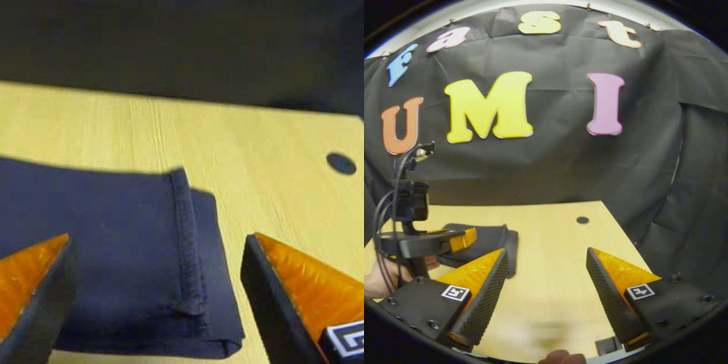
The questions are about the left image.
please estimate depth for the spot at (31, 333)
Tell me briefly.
The depth at the spot at (31, 333) is 8.8 cm.
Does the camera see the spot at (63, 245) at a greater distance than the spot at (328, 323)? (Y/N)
Y.
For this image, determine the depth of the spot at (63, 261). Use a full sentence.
The z-distance from the camera to the spot at (63, 261) is 12.8 cm.
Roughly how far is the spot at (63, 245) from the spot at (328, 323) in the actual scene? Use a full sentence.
From the spot at (63, 245) to the spot at (328, 323) it is 9.9 cm.
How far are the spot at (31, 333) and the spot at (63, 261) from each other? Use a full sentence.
Between the spot at (31, 333) and the spot at (63, 261), the distance is 4.2 cm.
